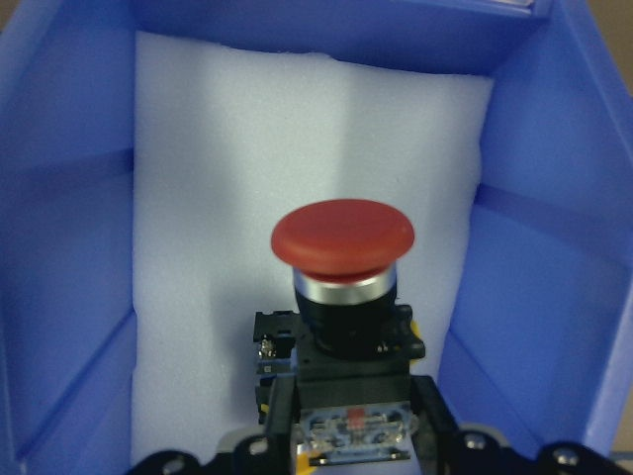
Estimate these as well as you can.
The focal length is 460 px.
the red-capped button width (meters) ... 0.045
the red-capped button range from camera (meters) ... 0.135
